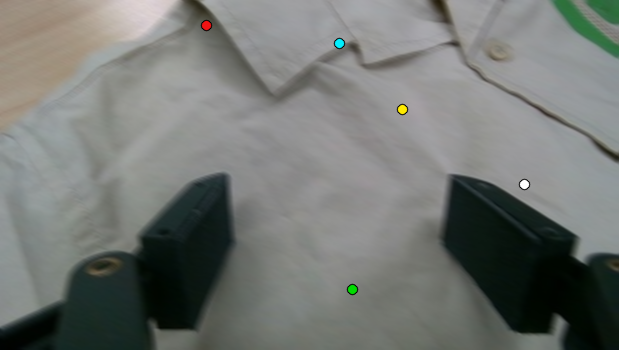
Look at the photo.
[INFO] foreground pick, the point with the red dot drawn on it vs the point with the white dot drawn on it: The point with the white dot drawn on it
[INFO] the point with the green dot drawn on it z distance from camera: 9.0cm
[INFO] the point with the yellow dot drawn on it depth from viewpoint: 12.3cm
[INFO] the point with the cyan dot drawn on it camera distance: 12.9cm
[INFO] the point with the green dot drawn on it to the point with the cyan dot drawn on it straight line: 9.5cm
